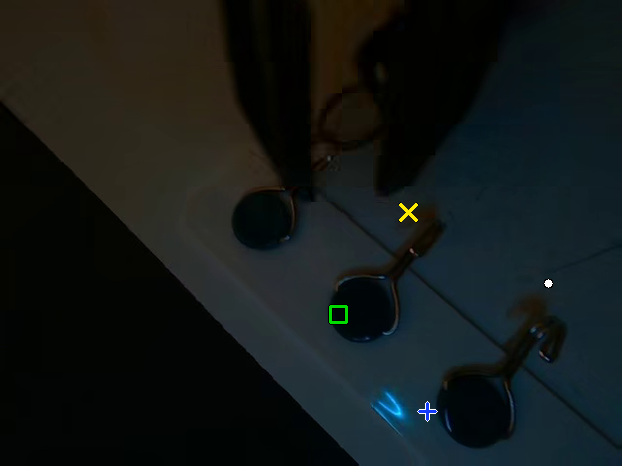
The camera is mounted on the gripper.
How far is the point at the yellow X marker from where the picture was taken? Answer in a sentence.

It's 4.9 inches away.

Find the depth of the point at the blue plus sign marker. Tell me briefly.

Maybe 4.9 inches.

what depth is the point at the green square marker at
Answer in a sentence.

It's roughly 5.2 inches from the lens.

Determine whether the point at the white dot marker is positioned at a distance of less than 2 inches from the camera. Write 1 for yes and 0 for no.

0

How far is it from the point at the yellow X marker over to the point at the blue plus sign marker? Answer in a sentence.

I'd say 2.6 inches.

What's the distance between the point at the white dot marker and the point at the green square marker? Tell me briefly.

Estimated: 2.6 inches.

